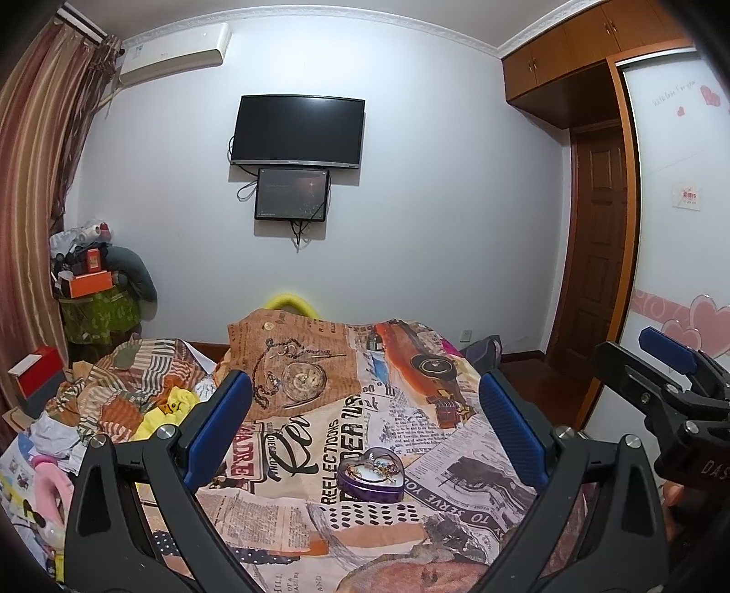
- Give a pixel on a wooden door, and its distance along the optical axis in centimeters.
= (598, 247), 149 centimeters
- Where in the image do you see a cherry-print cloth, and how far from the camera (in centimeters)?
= not in this picture
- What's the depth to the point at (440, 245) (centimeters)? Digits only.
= 171
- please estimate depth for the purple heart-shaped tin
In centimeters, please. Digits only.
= 34
